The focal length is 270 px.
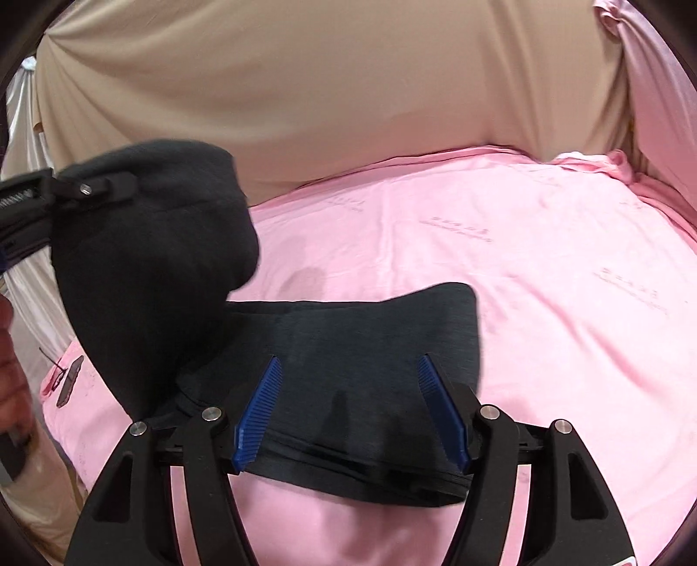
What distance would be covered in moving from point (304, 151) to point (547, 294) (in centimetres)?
45.7

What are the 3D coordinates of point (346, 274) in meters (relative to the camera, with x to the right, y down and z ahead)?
(-0.006, -0.021, 0.323)

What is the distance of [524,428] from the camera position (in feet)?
0.213

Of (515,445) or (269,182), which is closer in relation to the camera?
(515,445)

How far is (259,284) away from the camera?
37.7 centimetres

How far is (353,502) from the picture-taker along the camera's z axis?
5.09 inches

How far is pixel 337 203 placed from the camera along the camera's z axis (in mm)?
488

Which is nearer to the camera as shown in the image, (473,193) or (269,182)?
(473,193)

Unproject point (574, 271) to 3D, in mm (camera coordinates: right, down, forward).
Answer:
(224, -20, 202)

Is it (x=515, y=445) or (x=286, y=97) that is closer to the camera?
(x=515, y=445)

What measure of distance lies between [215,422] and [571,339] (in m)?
0.235

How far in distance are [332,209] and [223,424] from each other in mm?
451

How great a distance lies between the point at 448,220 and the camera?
1.100 feet

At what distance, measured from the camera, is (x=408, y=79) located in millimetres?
316

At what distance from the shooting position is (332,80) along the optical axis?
326mm

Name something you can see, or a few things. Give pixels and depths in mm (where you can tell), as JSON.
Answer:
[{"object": "pink bed sheet", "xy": [523, 270], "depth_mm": 230}, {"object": "dark phone", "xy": [70, 381]}]

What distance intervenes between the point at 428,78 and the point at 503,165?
200 mm

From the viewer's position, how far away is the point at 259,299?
0.343 metres
